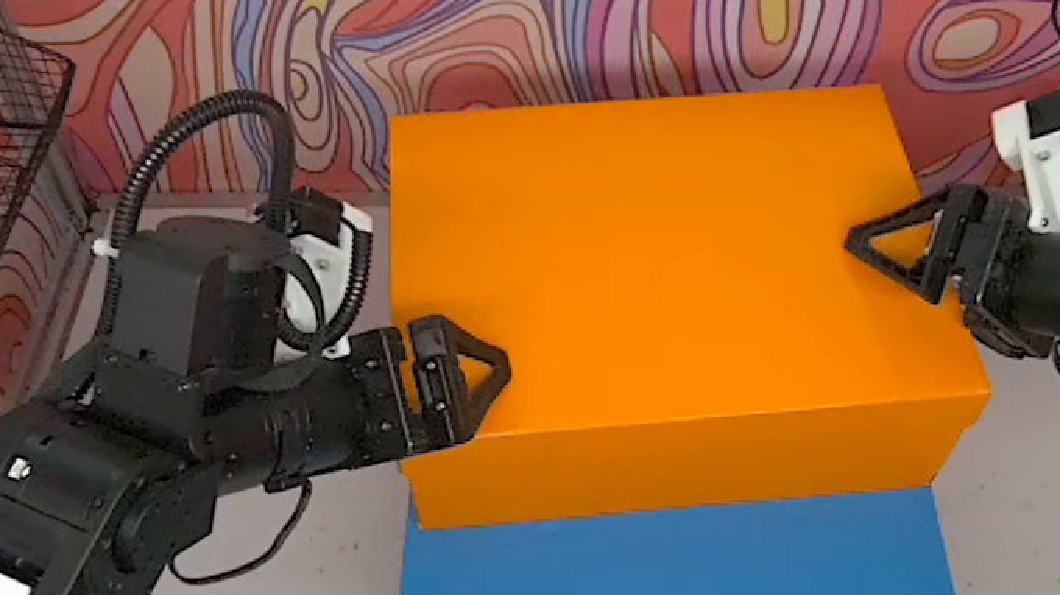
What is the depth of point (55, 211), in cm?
122.7
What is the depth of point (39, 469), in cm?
43.0
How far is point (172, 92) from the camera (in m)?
1.162
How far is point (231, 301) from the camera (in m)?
0.475
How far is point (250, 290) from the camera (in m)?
0.481
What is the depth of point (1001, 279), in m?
0.623
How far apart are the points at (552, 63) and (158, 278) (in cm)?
74.0
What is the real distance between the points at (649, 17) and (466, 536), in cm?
59.4
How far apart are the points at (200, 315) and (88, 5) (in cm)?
75.2
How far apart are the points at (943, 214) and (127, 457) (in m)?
0.435
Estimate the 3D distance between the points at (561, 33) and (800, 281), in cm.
52.5
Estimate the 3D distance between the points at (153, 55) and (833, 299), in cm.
75.5
